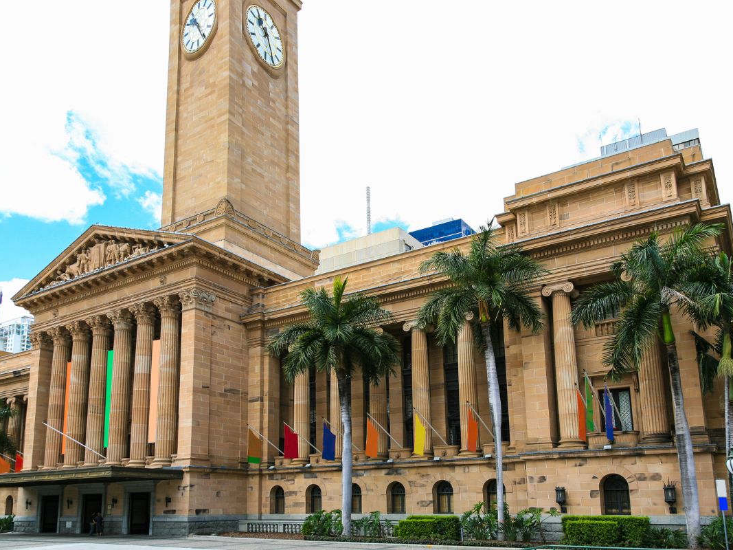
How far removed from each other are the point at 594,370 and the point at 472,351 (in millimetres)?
6568

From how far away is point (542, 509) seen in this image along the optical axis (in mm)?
31063

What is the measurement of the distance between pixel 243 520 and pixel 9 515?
21.4 meters

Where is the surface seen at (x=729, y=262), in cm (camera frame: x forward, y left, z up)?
(2839, -1433, 50)

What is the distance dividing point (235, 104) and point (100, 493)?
89.6 ft

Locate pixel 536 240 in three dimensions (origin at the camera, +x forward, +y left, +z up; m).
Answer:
(34.48, -8.15, 1.66)

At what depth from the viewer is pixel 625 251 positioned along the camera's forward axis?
32425 millimetres

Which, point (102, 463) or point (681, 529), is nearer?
point (681, 529)

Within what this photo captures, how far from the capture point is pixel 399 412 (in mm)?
40102

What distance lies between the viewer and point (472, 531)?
30717 millimetres

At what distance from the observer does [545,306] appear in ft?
115

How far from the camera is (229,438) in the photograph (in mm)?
42466

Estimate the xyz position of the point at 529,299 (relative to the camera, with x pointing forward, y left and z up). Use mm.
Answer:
(34669, -7827, -1173)

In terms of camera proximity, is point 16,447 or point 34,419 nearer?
point 34,419

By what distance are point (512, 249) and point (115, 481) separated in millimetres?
25871

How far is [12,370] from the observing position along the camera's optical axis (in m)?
60.7

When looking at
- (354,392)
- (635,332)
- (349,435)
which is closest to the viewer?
(635,332)

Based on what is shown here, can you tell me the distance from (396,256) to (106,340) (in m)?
19.9

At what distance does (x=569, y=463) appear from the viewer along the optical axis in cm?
3134

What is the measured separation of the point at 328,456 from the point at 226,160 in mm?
22164

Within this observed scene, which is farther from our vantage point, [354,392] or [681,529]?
[354,392]

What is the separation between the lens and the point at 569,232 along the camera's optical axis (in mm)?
33614

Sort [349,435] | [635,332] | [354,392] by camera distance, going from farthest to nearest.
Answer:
1. [354,392]
2. [349,435]
3. [635,332]
